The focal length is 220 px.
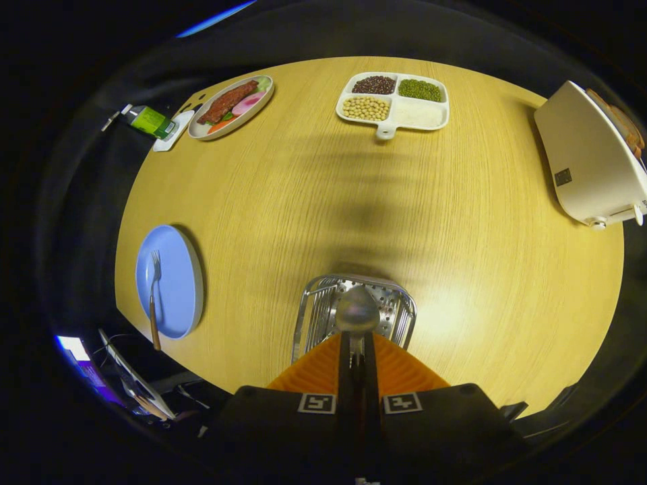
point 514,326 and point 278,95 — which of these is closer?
point 514,326

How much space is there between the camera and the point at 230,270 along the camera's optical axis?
0.895ft

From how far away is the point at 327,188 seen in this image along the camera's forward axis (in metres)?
0.25

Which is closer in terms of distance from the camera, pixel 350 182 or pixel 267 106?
pixel 350 182

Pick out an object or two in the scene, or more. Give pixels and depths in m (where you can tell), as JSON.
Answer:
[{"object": "food platter", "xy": [231, 108], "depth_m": 0.333}, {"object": "divided bean tray", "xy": [418, 116], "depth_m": 0.229}, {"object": "wire cutlery holder", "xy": [320, 306]}, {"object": "spoon", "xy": [357, 311]}, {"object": "white toaster", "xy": [586, 162]}, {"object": "blue plate", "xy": [182, 289], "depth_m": 0.295}]

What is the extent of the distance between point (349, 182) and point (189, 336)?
0.37 m

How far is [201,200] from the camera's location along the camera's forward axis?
0.31m

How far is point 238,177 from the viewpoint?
0.976 feet

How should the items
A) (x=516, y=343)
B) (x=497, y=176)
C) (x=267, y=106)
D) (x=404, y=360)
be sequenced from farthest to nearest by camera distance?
1. (x=267, y=106)
2. (x=497, y=176)
3. (x=516, y=343)
4. (x=404, y=360)

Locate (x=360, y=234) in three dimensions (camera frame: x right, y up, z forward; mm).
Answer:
(39, 10, 231)

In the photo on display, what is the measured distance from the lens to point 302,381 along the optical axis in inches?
3.23

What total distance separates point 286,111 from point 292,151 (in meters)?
0.11

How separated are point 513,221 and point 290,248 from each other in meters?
0.26

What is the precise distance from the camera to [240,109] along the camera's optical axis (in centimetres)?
32.6

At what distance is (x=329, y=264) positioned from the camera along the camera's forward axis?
23.6 centimetres

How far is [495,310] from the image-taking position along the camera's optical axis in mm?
169

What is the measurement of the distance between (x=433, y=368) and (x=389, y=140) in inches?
12.42

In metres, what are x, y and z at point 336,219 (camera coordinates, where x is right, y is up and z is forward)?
(0.014, 0.030, 0.243)
